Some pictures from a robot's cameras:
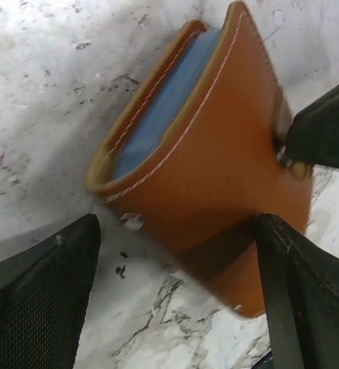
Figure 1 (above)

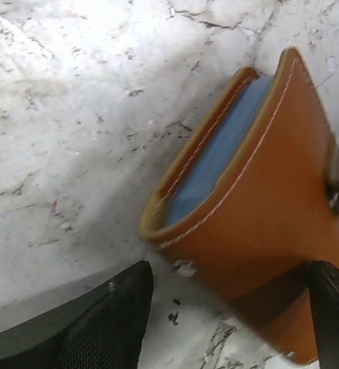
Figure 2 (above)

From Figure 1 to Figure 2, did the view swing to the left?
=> yes
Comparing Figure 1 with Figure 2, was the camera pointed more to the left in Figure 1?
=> no
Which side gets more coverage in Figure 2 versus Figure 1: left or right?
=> left
